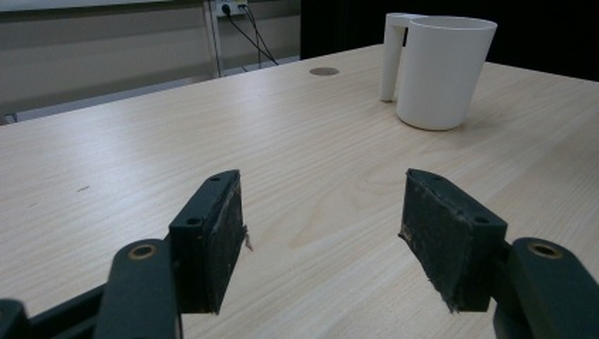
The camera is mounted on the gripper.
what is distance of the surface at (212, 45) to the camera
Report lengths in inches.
about 58.8 in
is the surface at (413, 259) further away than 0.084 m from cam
yes
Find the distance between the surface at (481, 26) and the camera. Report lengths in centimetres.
about 28.8 cm
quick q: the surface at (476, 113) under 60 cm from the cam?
yes
